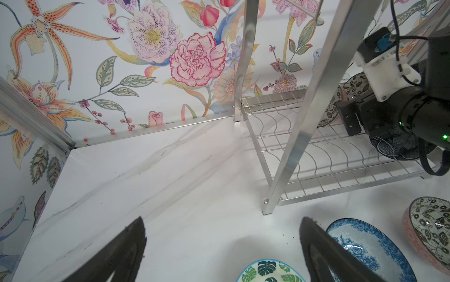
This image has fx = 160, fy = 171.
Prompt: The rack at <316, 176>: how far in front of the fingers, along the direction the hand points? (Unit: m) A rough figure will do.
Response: 0.23 m.

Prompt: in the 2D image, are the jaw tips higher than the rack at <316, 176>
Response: No.

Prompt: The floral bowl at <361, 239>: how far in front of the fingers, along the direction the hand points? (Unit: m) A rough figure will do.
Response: 0.11 m.

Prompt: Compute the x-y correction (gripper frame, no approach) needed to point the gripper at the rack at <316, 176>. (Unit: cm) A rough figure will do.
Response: Right: 23 cm and down: 16 cm.

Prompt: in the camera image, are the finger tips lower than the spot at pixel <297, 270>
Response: No.

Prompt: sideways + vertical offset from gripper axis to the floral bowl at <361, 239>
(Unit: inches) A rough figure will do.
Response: Right: 10 in and down: 7 in.

